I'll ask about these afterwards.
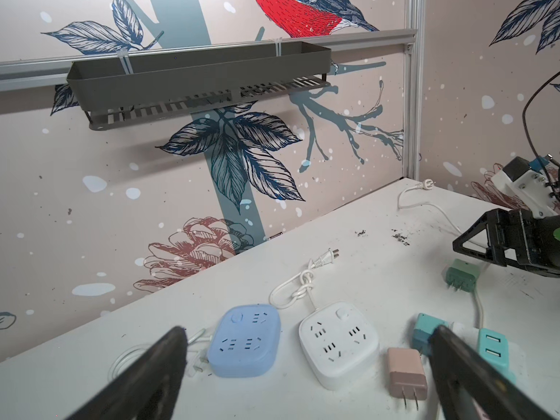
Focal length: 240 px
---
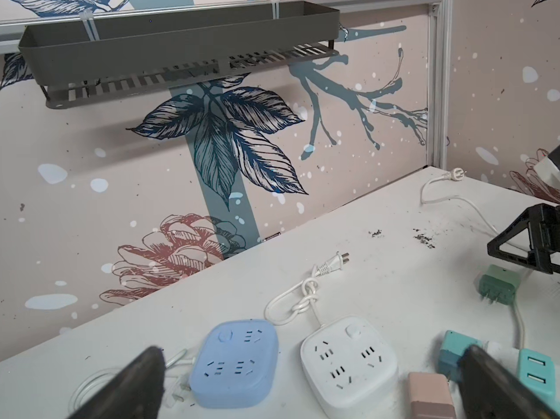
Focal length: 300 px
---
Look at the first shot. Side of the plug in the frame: right.
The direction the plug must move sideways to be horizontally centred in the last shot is left.
